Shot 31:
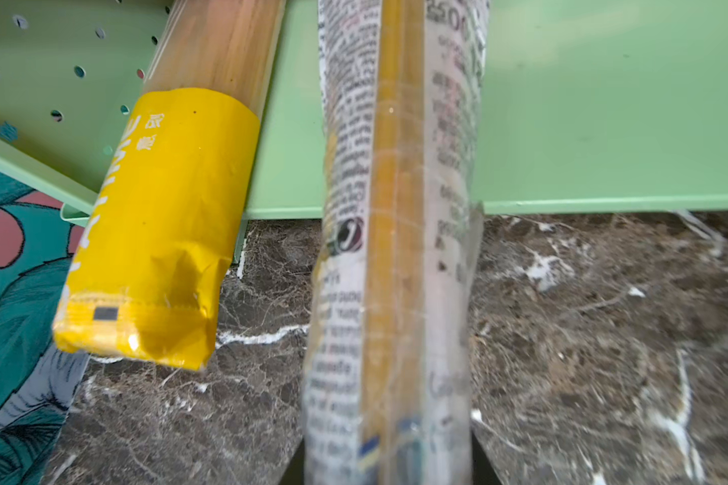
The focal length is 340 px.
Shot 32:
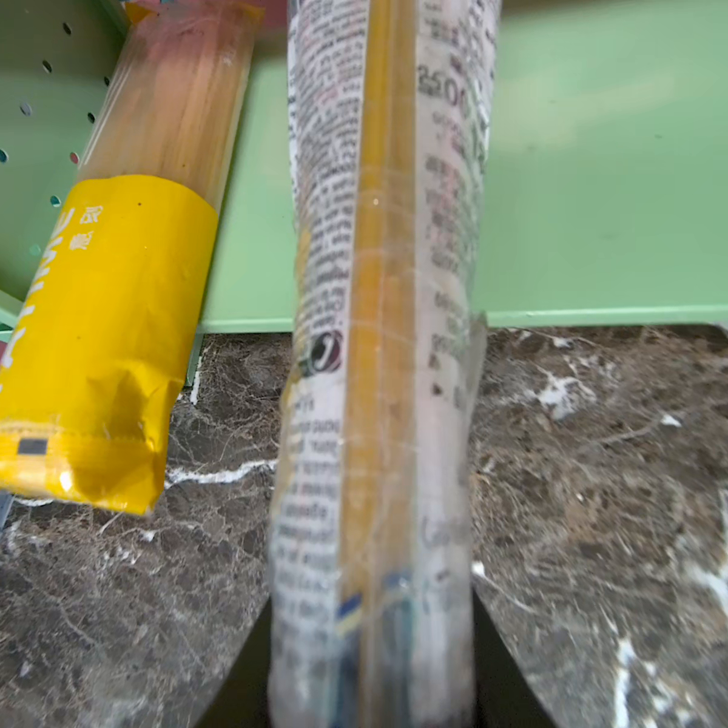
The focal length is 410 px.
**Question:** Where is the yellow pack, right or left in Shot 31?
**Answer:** left

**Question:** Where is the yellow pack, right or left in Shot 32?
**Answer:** left

